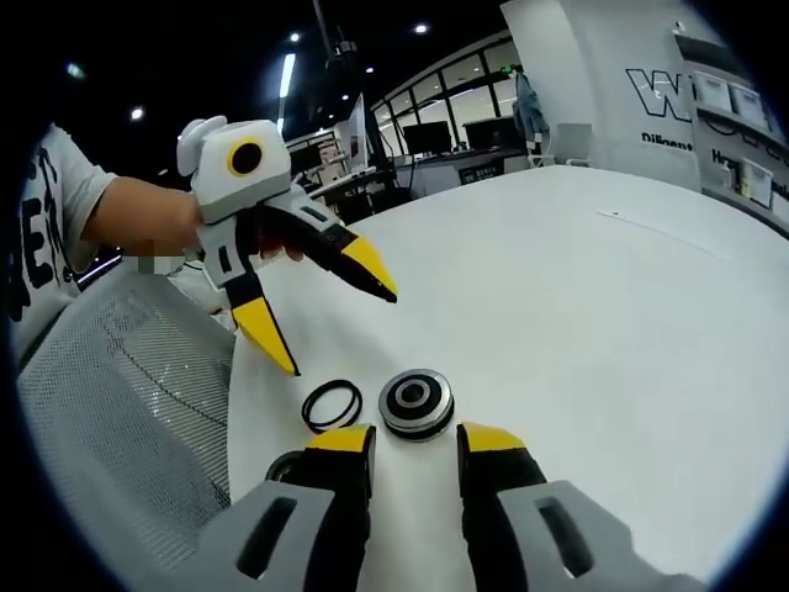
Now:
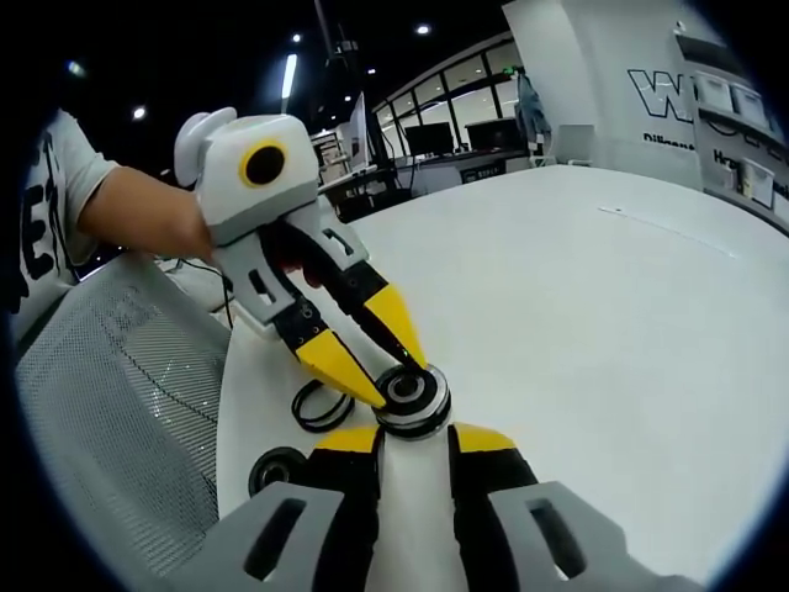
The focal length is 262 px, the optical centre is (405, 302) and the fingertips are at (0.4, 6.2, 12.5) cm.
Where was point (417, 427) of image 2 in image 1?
[422, 431]
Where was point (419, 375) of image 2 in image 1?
[425, 381]
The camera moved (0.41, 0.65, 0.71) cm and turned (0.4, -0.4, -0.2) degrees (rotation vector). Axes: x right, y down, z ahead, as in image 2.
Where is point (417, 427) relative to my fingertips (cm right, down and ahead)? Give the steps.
Match in image 1: (422, 431)
Lens distortion: small
Without the rotation = (422, 431) rotated by (-0.4, 0.4, 0.2) degrees = (423, 433)
Disparity in x = 423 − 417 = 6 px, too small to triangulate
Depth ≈ 11.7 cm
Right of the camera ≈ 0.6 cm
Down from the camera ≈ 6.1 cm
Offset = (right, down, depth) − fingertips = (0.6, 6.1, 11.7) − (0.4, 6.2, 12.5) = (0.2, -0.1, -0.8) cm
Between the fingers? yes
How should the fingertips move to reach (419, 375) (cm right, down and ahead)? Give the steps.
Match in image 1: (425, 381)
Lens distortion: small
Without the rotation = (425, 381) rotated by (-0.4, 0.4, 0.2) degrees = (427, 383)
Disparity in x = 427 − 419 = 8 px, too small to triangulate
Depth ≈ 13.3 cm
Right of the camera = (x − centre x) × depth ÷ focal length = (419 − 405) × 13.3 ÷ 262 = 0.7 cm
Down from the camera = (y − centre y) × depth ÷ focal length = (375 − 302) × 13.3 ÷ 262 = 3.7 cm
Offset = (right, down, depth) − fingertips = (0.7, 3.7, 13.3) − (0.4, 6.2, 12.5) = (0.3, -2.5, 0.8) cm
Between the fingers? no
